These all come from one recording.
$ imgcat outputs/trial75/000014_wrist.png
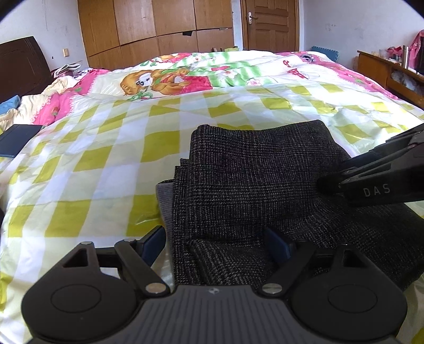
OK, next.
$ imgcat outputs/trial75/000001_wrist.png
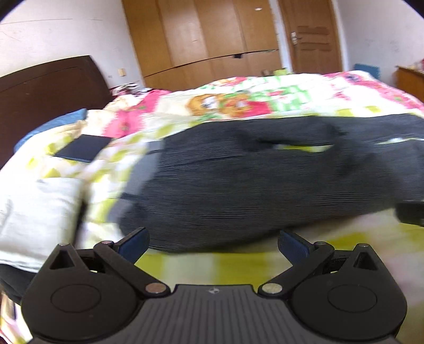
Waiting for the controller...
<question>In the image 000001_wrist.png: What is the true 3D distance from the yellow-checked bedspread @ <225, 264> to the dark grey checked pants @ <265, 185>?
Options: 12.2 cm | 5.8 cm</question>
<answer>12.2 cm</answer>
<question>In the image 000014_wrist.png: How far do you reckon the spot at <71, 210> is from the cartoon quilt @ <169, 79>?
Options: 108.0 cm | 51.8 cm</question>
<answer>51.8 cm</answer>
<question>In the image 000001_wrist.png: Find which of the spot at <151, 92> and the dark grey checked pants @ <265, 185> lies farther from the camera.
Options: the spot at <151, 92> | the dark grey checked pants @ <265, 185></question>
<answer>the spot at <151, 92></answer>
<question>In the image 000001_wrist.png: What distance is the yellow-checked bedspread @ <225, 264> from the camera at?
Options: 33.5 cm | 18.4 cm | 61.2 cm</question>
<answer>18.4 cm</answer>
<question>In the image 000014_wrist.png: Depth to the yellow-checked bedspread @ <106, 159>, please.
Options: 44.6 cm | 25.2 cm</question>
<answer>25.2 cm</answer>
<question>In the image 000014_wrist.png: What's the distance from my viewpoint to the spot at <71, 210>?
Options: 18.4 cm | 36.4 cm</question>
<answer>18.4 cm</answer>
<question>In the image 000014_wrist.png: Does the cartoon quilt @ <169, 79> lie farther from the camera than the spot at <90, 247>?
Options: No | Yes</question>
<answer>Yes</answer>
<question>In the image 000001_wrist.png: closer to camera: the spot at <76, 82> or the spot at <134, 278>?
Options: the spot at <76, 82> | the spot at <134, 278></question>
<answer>the spot at <134, 278></answer>
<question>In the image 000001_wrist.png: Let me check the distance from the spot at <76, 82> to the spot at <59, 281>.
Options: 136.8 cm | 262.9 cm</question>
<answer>136.8 cm</answer>
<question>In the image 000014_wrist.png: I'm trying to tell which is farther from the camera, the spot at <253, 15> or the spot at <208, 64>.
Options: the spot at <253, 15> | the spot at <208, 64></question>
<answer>the spot at <253, 15></answer>
